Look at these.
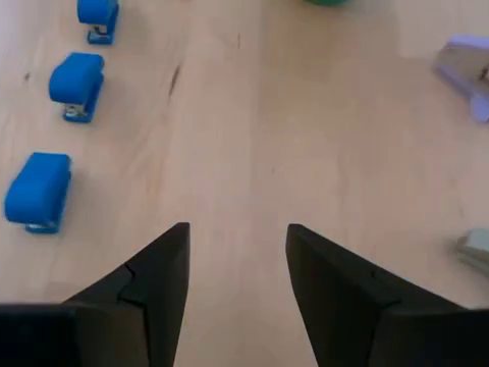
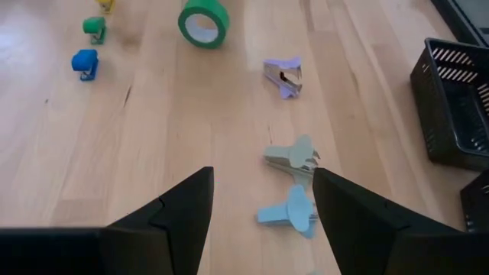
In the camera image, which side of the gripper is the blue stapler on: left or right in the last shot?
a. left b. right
a.
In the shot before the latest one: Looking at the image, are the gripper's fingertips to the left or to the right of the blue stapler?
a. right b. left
a.
